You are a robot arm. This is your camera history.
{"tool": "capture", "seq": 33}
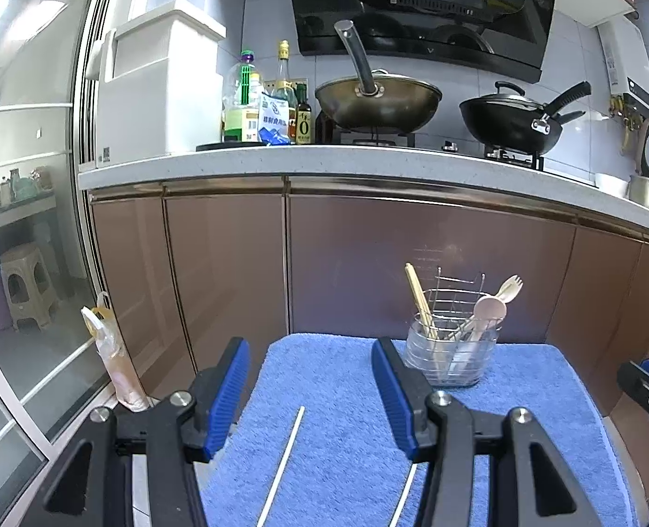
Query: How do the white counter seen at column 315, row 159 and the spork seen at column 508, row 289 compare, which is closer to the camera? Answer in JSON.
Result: {"result": "spork"}
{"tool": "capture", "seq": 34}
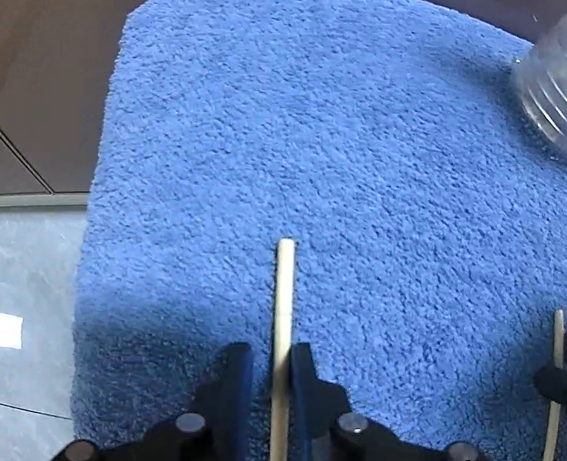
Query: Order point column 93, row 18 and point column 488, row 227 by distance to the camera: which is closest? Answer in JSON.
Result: {"result": "point column 488, row 227"}
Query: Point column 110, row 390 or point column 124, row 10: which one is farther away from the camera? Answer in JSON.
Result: {"result": "point column 124, row 10"}
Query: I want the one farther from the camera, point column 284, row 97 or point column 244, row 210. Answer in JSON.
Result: {"result": "point column 284, row 97"}
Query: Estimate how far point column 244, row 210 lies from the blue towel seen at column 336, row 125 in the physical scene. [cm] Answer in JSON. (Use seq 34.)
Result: {"result_cm": 5.9}
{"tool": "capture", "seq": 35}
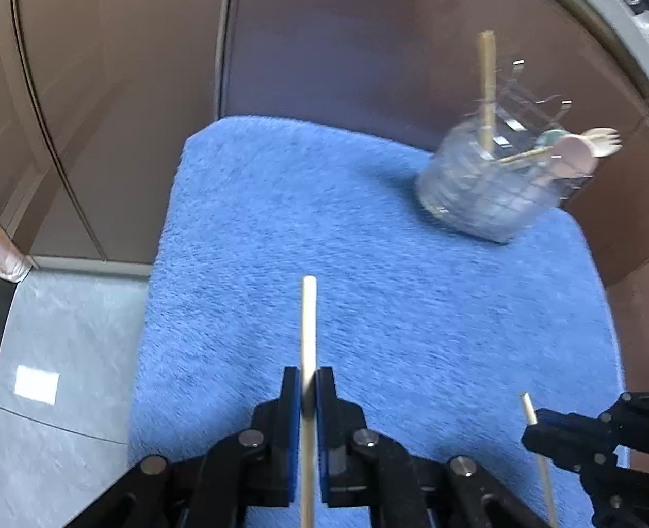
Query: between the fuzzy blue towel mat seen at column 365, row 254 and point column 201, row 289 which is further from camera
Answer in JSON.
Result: {"result": "fuzzy blue towel mat seen at column 365, row 254"}
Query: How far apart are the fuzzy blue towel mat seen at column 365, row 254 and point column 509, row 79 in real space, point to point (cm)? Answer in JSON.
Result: {"result_cm": 27.0}
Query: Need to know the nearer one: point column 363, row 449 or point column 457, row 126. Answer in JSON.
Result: {"result": "point column 363, row 449"}
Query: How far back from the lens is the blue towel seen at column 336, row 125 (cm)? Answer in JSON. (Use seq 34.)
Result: {"result_cm": 15.8}
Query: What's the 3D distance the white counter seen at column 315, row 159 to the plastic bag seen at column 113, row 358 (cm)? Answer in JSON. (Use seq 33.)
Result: {"result_cm": 82.6}
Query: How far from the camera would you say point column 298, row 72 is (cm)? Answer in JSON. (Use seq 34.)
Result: {"result_cm": 16.6}
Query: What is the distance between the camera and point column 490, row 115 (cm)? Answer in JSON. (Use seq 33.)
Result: {"result_cm": 56.6}
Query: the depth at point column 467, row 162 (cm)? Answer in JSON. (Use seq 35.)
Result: {"result_cm": 24.1}
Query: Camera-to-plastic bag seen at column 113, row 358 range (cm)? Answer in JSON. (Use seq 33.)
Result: {"result_cm": 68.4}
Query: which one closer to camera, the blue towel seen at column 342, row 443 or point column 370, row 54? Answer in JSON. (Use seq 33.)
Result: {"result": "blue towel seen at column 342, row 443"}
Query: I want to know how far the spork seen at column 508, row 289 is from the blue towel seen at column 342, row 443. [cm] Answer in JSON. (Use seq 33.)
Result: {"result_cm": 31.2}
